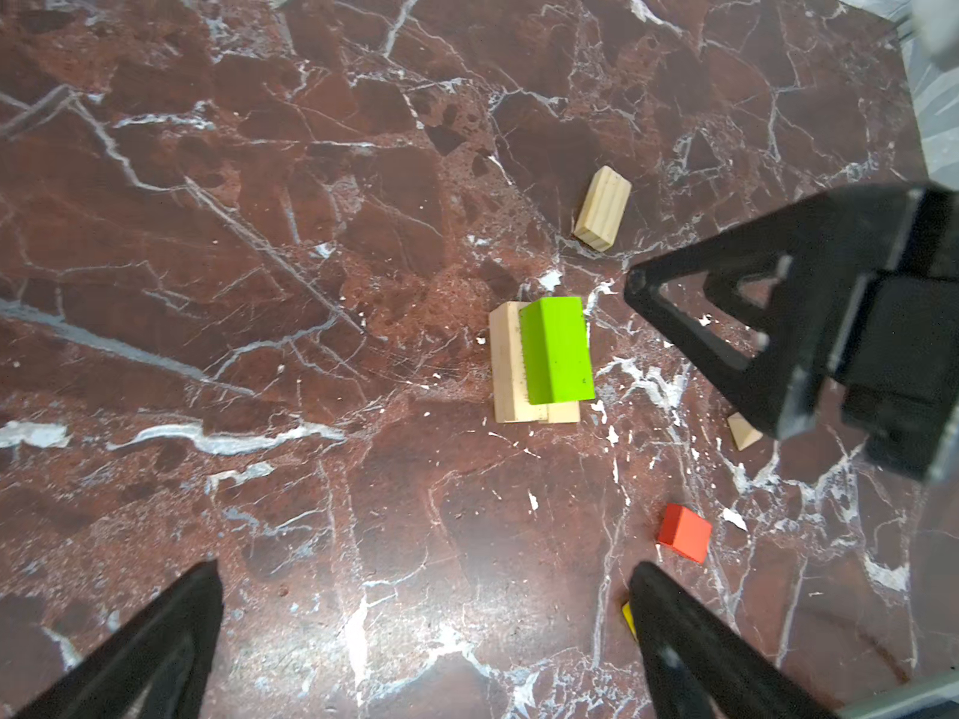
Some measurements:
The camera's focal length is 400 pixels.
1. A puck slides from the red cube at x=685, y=532 horizontally toward the left border of the image. Will it go over the image's central vertical line?
yes
2. To slide the red cube at x=685, y=532 away from the centre of the photo, which side of it should you push on, right or left?
left
3. Suppose the picture is drawn on a screen starting at its bottom row. Which shows up first, the lime-green bar or the red cube at x=685, y=532?
the red cube
